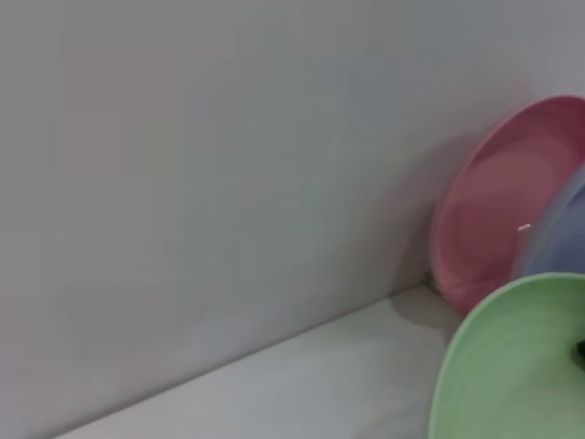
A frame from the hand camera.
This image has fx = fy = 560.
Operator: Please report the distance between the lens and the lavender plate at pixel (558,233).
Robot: Approx. 381 mm
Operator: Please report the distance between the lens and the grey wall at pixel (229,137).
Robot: Approx. 328 mm
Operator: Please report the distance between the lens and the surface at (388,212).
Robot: Approx. 434 mm
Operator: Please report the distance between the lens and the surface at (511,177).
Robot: Approx. 450 mm
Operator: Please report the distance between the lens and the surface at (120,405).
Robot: Approx. 407 mm
